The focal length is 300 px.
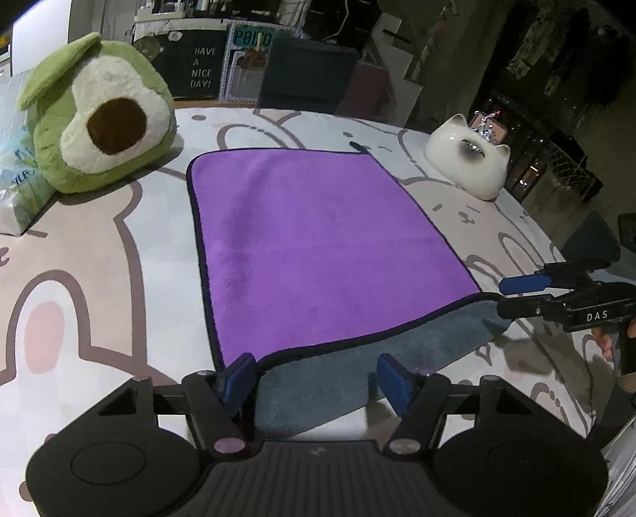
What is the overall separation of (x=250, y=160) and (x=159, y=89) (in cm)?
14.9

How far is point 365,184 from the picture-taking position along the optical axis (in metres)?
0.377

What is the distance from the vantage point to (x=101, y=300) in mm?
186

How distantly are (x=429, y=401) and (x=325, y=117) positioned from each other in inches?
22.50

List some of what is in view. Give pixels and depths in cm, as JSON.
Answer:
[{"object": "bunny-print worktop", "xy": [80, 278], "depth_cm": 18.9}]

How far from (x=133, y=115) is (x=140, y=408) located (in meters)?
0.301

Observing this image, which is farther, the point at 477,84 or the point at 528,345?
the point at 477,84

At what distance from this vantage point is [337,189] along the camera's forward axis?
13.70 inches

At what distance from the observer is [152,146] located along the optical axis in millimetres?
266

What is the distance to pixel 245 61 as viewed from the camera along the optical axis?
4.644 ft

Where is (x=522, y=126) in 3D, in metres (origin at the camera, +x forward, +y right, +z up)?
(1.943, 1.905, 1.524)

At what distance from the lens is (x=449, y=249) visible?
13.62 inches

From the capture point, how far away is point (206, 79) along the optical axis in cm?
147.2

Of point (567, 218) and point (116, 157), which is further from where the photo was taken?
point (567, 218)

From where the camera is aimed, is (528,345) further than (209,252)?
Yes

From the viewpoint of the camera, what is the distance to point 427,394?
8.4cm

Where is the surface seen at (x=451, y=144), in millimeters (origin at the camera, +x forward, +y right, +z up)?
(464, 250, 272)

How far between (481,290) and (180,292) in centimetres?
32.6
